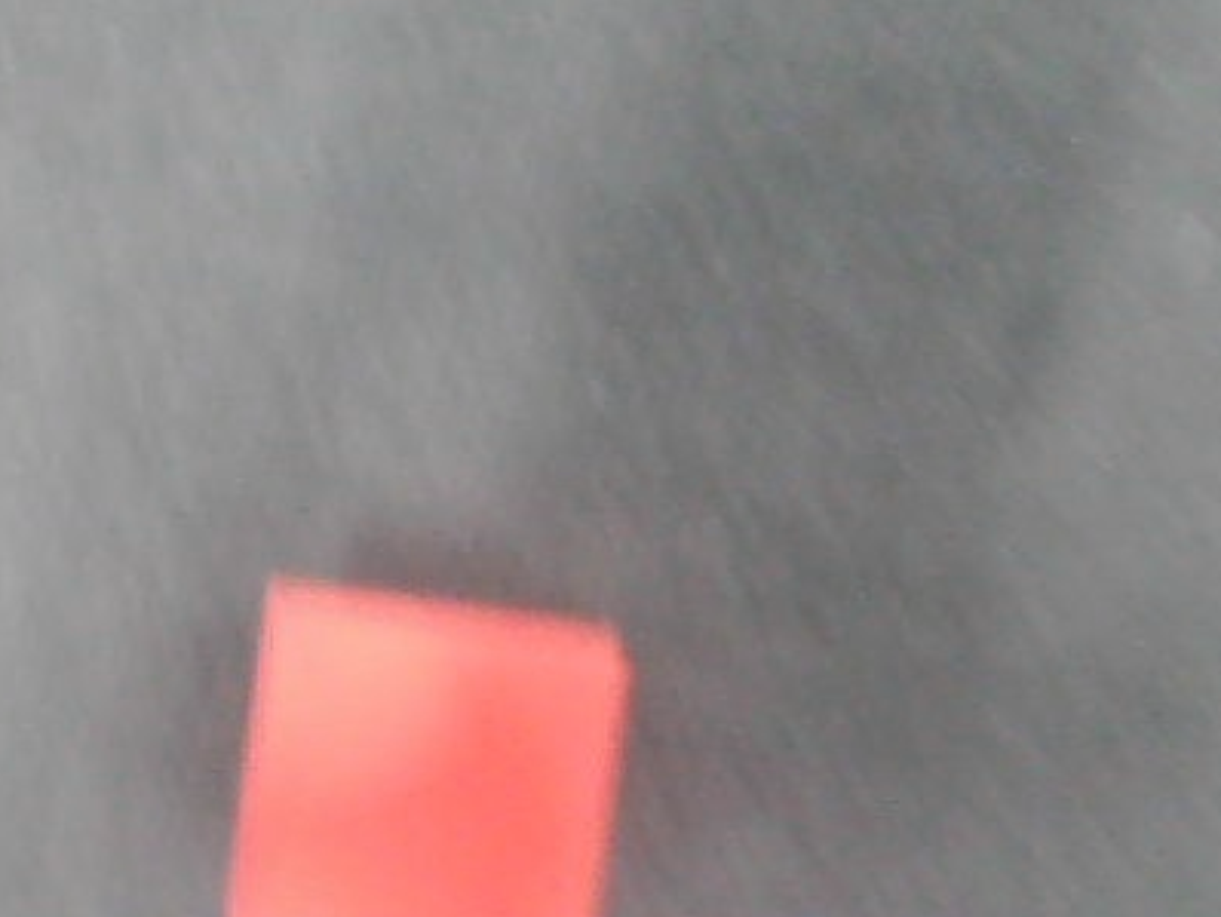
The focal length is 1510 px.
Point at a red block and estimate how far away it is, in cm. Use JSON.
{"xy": [431, 749], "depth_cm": 14.2}
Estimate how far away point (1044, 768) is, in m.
0.173
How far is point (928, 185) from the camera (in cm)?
17.4
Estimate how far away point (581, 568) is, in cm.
17.7
